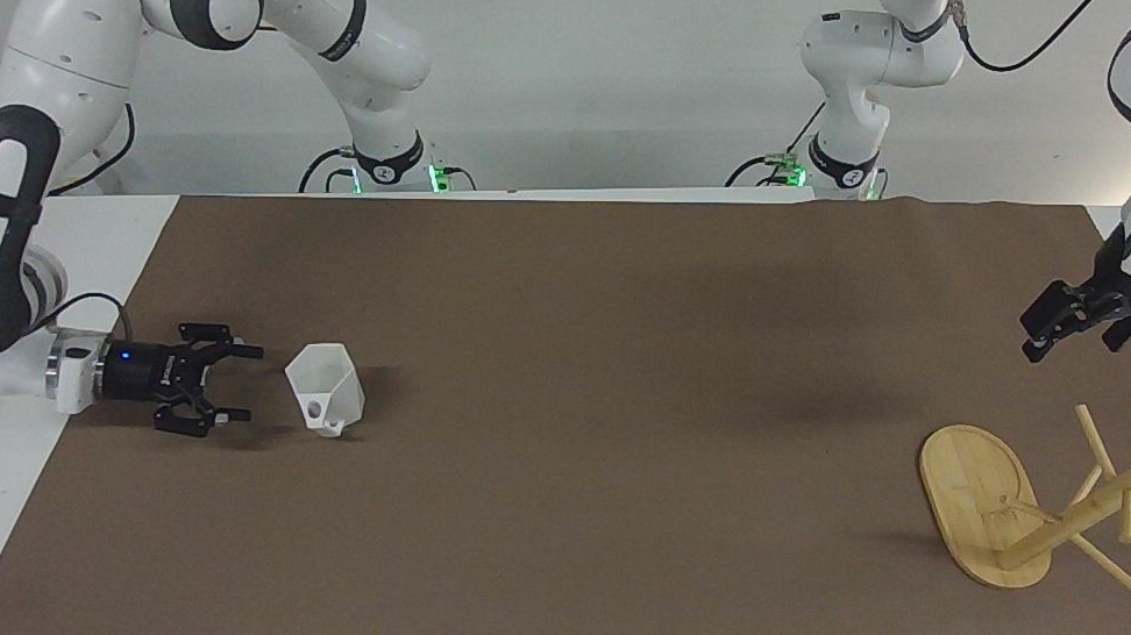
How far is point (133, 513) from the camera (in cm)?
90.0
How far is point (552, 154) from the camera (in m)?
1.95
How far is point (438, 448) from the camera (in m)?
0.96
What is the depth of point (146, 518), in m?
0.90
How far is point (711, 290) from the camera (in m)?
1.13
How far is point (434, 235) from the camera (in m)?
1.19
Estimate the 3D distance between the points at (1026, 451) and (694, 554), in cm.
48.5
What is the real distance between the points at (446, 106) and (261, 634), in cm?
136.0
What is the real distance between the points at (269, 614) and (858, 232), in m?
1.02
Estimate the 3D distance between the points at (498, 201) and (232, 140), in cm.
103.6
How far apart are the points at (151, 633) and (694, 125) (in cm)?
158.8
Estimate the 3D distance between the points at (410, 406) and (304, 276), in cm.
31.2
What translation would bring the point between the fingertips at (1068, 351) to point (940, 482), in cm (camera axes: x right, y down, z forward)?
-3.7, 17.3, 20.1
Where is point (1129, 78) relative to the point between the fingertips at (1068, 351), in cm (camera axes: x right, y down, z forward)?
-5.0, -22.3, -15.3
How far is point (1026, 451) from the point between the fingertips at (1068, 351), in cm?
29.9
